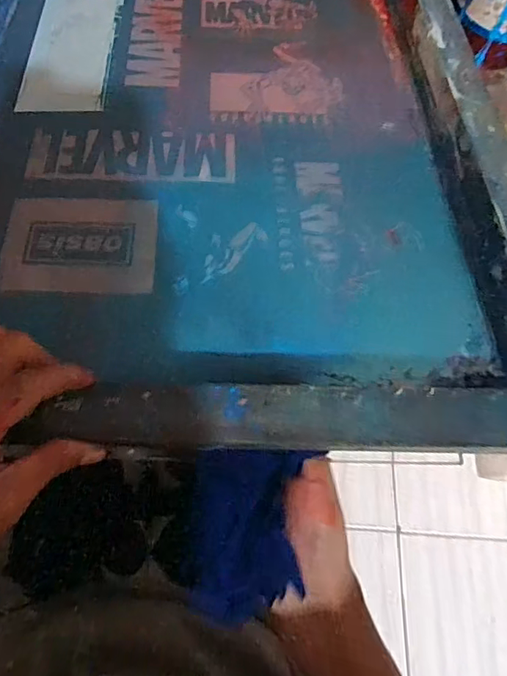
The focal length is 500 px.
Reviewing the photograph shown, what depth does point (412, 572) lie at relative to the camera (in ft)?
3.605

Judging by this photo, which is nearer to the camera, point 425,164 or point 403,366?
point 403,366

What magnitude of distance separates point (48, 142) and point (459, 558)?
1.074 metres

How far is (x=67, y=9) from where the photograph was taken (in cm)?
42.9

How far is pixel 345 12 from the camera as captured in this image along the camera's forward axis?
0.471m

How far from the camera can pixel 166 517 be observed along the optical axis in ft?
1.592

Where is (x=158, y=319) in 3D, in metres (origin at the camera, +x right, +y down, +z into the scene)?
(-0.065, -0.015, 0.337)

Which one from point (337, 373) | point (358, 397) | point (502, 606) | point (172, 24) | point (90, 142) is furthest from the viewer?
point (502, 606)

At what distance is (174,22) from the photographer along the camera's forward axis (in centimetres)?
44.0

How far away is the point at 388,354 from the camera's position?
35.5cm

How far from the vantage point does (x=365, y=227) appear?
1.262 ft

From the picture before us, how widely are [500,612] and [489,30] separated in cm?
104.0

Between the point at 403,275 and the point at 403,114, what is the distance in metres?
0.160

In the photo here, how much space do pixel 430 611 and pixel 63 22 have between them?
3.729ft

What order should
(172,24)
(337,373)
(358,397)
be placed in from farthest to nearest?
(172,24), (337,373), (358,397)

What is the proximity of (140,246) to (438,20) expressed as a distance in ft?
1.096

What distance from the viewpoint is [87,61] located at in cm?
41.0

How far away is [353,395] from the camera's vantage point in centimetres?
30.4

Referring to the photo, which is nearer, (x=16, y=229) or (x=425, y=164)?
(x=16, y=229)

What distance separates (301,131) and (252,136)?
4.3cm

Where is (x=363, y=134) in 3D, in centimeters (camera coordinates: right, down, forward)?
(9.2, -17.6, 41.9)

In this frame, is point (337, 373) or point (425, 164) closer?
point (337, 373)

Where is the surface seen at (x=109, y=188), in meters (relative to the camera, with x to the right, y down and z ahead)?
(-0.114, -0.119, 0.370)
